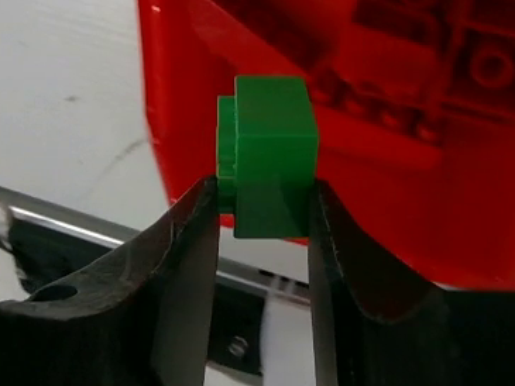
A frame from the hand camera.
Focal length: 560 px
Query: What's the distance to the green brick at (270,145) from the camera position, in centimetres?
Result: About 12.7 cm from the camera.
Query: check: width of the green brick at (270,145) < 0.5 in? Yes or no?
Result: no
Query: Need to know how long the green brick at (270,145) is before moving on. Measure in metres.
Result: About 0.042 m, I think.
